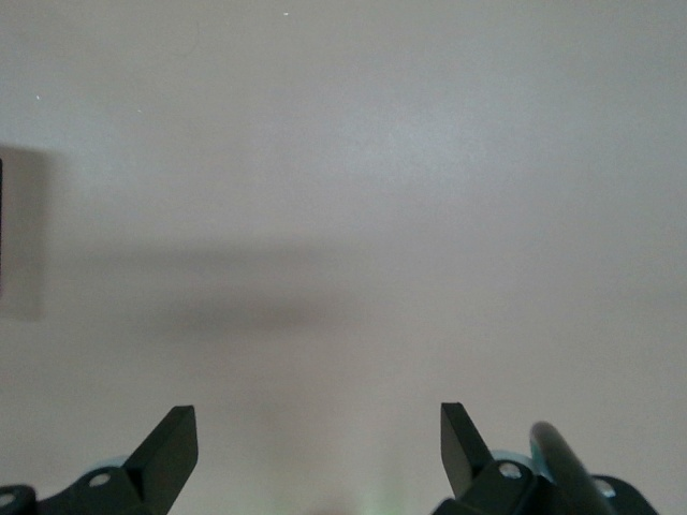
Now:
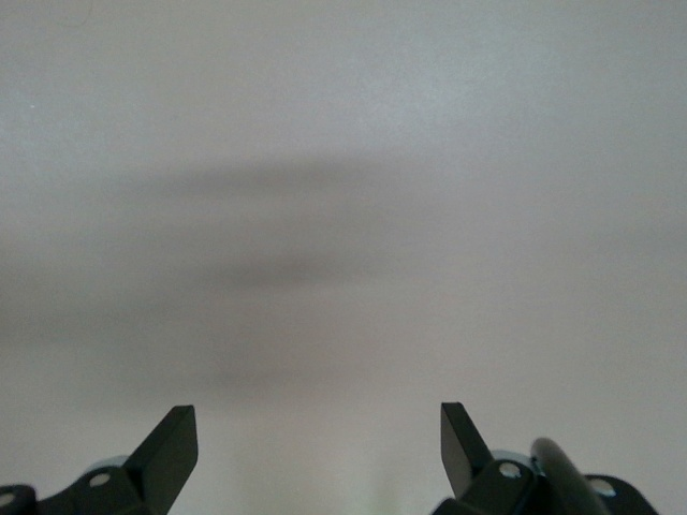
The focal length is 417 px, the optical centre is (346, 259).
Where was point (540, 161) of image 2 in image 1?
[524, 170]
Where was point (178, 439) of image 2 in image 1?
on the gripper
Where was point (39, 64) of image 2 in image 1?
[151, 79]
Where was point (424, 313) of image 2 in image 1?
[433, 288]
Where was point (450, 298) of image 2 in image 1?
[454, 276]
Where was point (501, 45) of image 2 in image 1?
[495, 85]
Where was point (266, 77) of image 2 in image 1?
[322, 98]
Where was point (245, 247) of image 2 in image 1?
[293, 227]
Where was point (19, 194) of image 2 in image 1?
[117, 176]
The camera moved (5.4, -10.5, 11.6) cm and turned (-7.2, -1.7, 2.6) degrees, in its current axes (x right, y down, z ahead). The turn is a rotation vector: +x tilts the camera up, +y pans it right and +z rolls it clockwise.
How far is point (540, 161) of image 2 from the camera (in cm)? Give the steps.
Match in image 1: (524, 170)
Lens distortion: small
With the camera's turn undone = (524, 170) rotated by (7.2, 1.7, -2.6) degrees = (540, 103)
Disparity in y = 103 - 161 = -58 px
Pixels from centre = 103 - 259 = -156 px
Depth = (focal length * move down - pixels from centre * move ahead) / disparity = (417 * (-10.5) - (-156) * 11.6) / (-58) = (-4378.5 - (-1809.6)) / (-58) = -2568.9 / (-58) = 44.3 cm
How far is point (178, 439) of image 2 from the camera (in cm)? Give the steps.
Match in image 1: it moves with the camera, so can't triangulate
Depth by eye: about 13.3 cm
